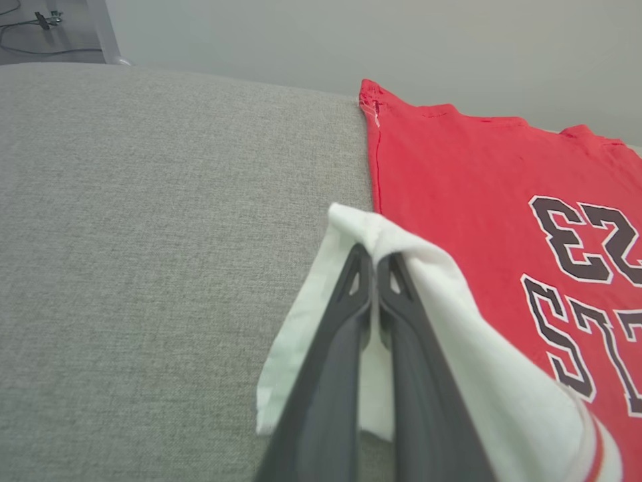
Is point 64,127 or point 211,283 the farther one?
point 64,127

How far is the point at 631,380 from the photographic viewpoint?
0.155m

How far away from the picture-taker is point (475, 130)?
31.5 cm

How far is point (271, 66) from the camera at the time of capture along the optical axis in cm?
53.7

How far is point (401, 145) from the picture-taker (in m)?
0.267

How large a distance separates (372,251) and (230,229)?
122mm

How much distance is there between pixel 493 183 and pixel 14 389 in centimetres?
30.2

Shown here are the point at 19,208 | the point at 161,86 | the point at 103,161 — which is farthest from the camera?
the point at 161,86

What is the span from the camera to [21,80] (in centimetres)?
29.0

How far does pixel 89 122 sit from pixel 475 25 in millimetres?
508

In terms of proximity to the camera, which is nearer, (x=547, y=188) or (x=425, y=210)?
(x=425, y=210)

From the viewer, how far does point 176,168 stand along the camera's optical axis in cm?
22.2

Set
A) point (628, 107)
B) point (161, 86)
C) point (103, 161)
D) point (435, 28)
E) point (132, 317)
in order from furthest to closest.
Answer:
point (628, 107) > point (435, 28) > point (161, 86) > point (103, 161) > point (132, 317)

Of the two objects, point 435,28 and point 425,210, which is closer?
point 425,210

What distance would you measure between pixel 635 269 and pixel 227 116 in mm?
331

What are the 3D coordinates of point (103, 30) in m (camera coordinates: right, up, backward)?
(-0.339, 0.330, -0.524)

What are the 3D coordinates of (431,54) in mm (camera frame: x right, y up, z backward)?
(176, 300, -491)

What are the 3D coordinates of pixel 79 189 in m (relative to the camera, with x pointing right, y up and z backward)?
(-0.142, 0.030, -0.205)

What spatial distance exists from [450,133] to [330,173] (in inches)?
5.76

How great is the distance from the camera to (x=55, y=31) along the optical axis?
113.8 cm

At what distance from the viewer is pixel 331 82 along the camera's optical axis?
54.4 cm

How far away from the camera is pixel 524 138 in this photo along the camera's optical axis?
1.052 ft

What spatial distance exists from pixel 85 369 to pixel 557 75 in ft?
2.254
